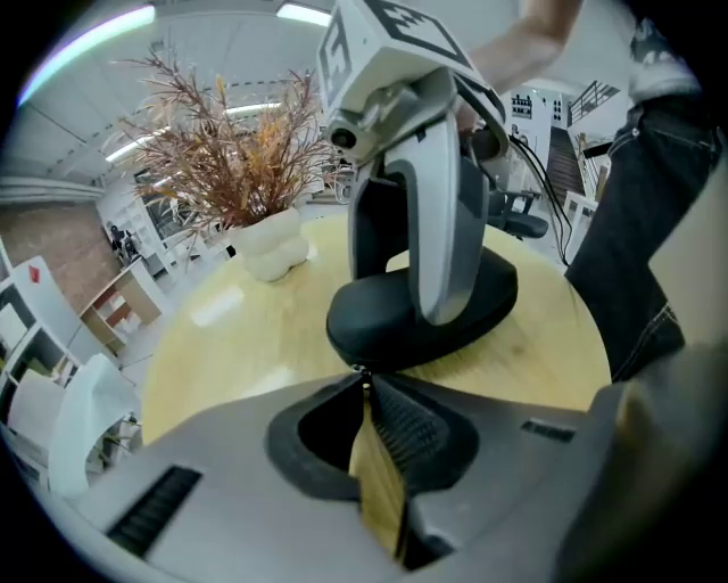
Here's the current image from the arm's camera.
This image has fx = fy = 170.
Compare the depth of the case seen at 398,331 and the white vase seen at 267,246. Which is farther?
white vase

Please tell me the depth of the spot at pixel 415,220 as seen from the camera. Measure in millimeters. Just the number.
89

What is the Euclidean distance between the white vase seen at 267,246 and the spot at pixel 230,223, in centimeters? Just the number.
5.2

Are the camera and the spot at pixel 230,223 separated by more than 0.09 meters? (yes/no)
yes

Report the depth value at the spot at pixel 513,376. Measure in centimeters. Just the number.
9.4

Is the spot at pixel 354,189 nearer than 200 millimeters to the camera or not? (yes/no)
yes

